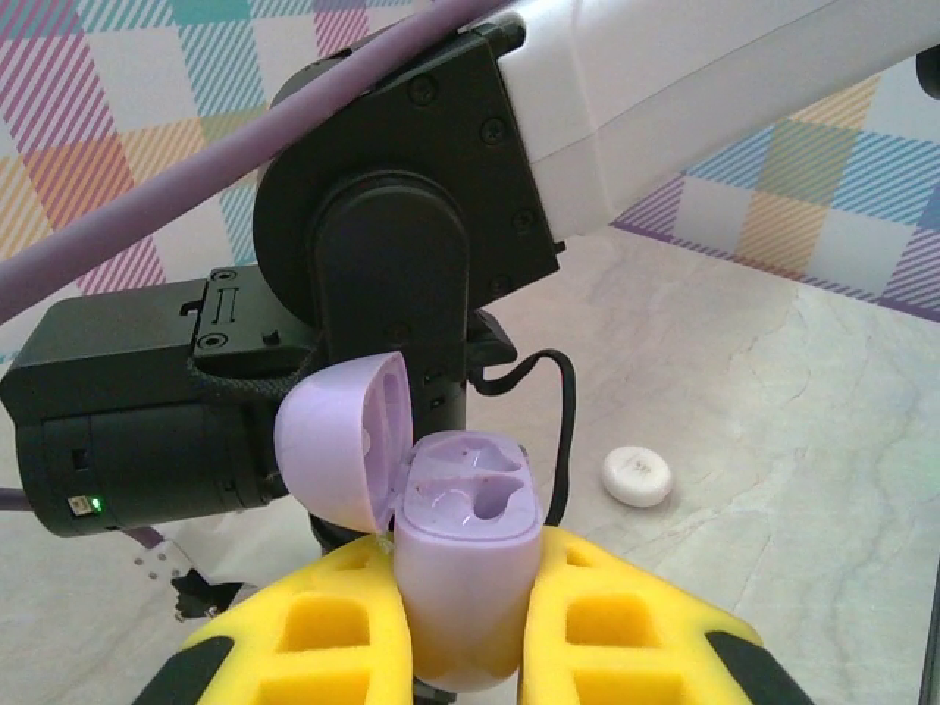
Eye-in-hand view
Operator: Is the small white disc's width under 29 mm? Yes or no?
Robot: No.
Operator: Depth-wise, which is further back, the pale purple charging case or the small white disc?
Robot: small white disc
